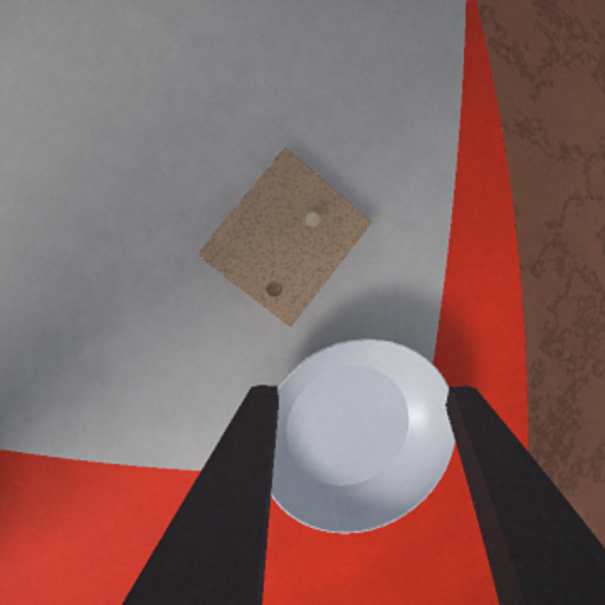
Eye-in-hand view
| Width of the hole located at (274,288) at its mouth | 1.0 cm |
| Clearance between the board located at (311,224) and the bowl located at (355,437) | 2.3 cm |
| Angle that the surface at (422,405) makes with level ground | 38° |
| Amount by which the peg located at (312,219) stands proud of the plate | 1.1 cm |
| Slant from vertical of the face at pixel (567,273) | 90° |
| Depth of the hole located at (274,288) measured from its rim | 0.5 cm |
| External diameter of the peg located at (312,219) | 0.9 cm |
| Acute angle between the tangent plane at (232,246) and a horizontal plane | 0° |
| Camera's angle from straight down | 13° |
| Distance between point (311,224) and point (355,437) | 14.2 cm |
